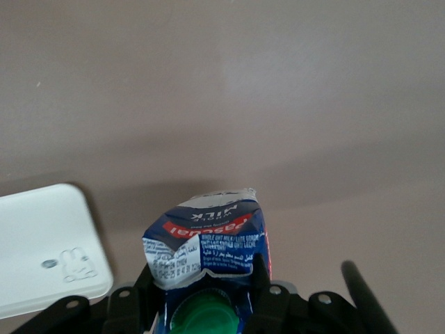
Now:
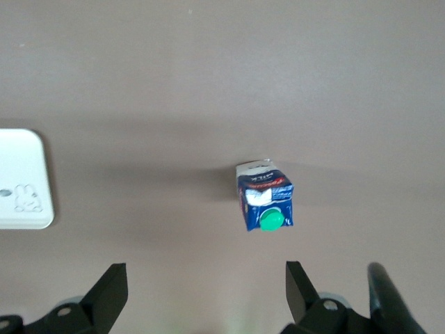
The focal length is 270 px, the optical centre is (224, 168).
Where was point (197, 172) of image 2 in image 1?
[273, 186]
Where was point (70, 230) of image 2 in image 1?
hidden
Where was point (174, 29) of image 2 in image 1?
[217, 23]
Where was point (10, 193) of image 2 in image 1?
[56, 262]
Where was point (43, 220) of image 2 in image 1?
[101, 286]
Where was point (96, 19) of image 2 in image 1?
[122, 31]
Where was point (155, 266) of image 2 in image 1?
hidden
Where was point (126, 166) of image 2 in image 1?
[187, 199]
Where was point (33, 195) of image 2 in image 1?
[83, 258]
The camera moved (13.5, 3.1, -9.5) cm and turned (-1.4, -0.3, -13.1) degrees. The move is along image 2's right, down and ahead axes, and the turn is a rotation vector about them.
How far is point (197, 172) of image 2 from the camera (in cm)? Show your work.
Same point in image 1: (273, 186)
Lens distortion: small
With the camera's turn undone = (273, 186) rotated by (1.4, 0.3, 13.1) degrees = (270, 190)
Shift in x = 270 - 197 = 73 px
Pixels from centre = 270 - 224 = 46 px
Depth = (focal length × move right - pixels from centre × move ahead) / shift = (270 × 13.5 - 46 × (-9.5)) / 73 = (3645 - (-437)) / 73 = 4082 / 73 = 55.9 cm
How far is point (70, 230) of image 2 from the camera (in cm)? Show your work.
Same point in image 1: hidden, so can't triangulate
Depth ≈ 60.4 cm
